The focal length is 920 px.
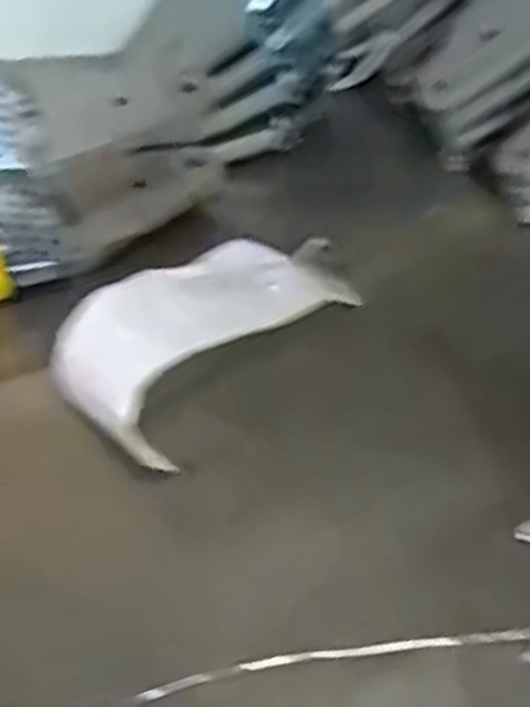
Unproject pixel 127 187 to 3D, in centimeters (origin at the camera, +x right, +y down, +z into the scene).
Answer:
(-7.7, -9.1, 55.2)

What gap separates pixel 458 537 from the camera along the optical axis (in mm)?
423

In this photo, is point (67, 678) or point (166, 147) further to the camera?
point (166, 147)

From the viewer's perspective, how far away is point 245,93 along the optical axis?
0.573 meters

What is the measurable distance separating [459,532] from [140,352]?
0.170 meters

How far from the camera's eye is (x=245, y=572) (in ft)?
1.311

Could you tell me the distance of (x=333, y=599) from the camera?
1.351 feet

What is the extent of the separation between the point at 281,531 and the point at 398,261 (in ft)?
0.676

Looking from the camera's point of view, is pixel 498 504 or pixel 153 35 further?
pixel 153 35

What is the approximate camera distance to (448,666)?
36.3cm

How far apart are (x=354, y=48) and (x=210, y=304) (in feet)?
0.742

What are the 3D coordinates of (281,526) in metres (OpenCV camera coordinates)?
(0.007, 0.077, 0.404)

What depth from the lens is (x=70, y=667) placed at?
0.391m

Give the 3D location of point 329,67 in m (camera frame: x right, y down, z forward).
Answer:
(0.040, -0.167, 0.594)

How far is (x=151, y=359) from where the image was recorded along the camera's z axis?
0.434 metres

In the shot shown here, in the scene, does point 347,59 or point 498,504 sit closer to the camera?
point 498,504

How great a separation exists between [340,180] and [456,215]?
0.092 metres

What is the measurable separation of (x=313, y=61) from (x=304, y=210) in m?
0.084

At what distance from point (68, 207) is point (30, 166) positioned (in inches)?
1.27

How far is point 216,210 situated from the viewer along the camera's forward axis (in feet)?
1.892

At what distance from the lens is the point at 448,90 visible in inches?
22.38
